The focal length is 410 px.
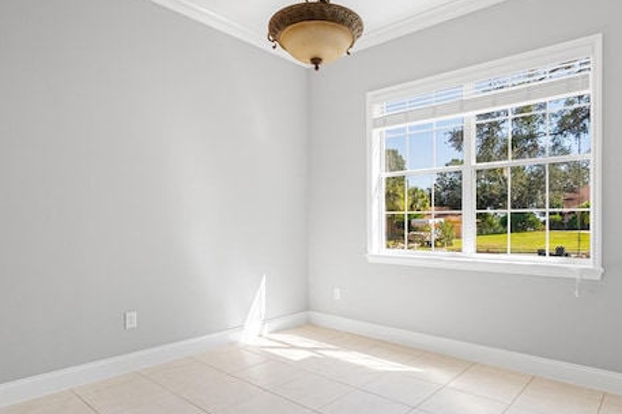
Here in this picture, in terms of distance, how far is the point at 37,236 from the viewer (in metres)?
2.75

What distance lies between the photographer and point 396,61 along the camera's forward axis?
3866mm

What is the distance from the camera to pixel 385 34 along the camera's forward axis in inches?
152

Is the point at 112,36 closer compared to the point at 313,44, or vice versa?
the point at 313,44

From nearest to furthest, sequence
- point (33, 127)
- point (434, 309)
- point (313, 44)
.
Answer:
point (313, 44) < point (33, 127) < point (434, 309)

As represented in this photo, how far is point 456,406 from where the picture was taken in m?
2.47

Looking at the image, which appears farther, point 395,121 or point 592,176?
point 395,121

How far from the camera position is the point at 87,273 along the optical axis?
296 cm

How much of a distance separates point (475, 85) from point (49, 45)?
3150mm

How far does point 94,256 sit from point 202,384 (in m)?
1.21

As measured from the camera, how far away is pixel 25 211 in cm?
270

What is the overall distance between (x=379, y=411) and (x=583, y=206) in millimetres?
2037

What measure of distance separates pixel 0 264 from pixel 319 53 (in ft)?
7.64

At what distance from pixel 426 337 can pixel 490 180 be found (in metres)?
1.47

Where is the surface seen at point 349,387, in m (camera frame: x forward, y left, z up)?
(2.80, -0.27, -1.27)

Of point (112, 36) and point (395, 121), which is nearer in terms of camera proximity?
point (112, 36)

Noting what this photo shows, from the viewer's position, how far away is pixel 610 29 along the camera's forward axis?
2.72 m

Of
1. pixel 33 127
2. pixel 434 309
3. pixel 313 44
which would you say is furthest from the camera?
pixel 434 309

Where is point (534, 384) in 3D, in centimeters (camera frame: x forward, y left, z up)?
(278, -158, -126)

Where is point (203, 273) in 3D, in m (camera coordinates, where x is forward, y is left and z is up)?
(3.64, 0.95, -0.59)

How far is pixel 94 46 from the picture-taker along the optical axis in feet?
10.0

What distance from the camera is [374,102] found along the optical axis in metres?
4.04

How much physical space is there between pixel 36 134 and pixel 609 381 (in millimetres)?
4142
